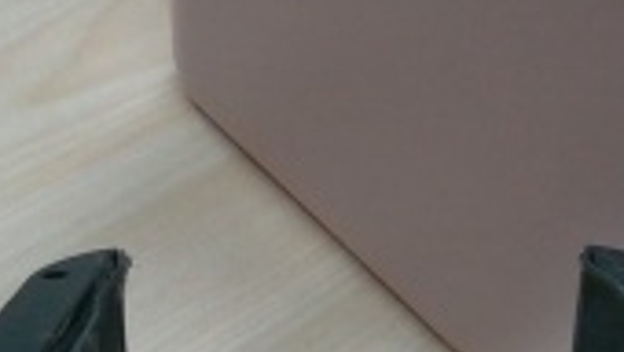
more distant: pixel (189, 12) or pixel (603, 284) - pixel (189, 12)
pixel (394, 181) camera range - 0.190 metres
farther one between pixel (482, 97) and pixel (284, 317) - pixel (284, 317)
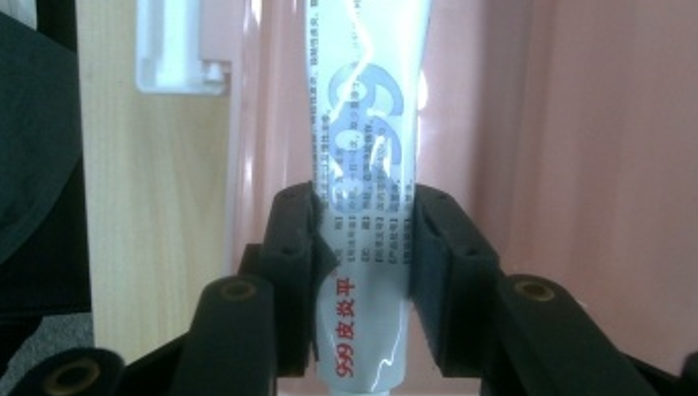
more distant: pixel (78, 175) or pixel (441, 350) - pixel (78, 175)
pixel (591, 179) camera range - 0.202 metres
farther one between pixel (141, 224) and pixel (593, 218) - pixel (141, 224)
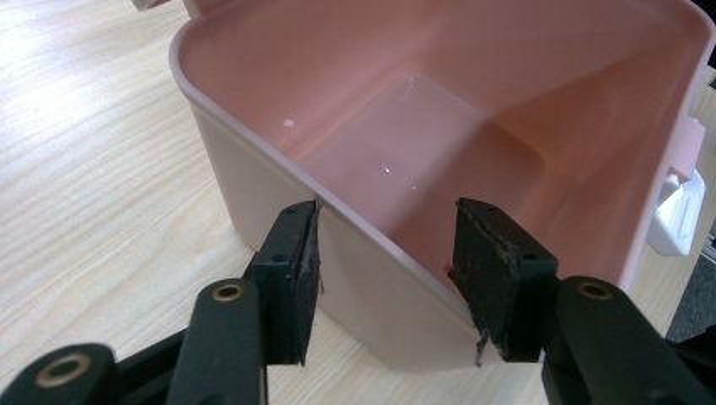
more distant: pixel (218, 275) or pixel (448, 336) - pixel (218, 275)
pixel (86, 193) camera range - 0.214 metres
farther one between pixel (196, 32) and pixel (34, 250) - pixel (34, 250)
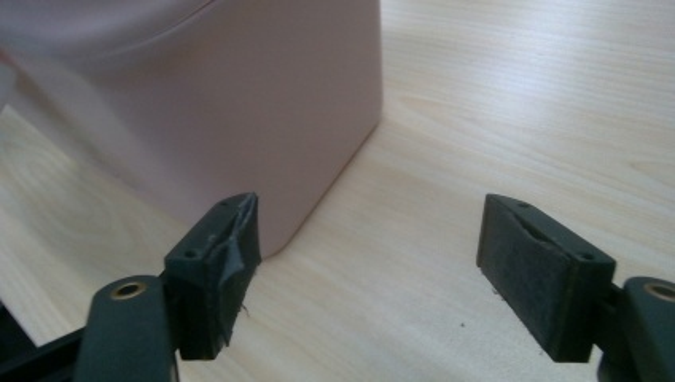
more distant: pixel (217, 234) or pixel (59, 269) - pixel (59, 269)
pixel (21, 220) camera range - 0.236 metres
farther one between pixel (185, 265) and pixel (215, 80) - pixel (215, 80)
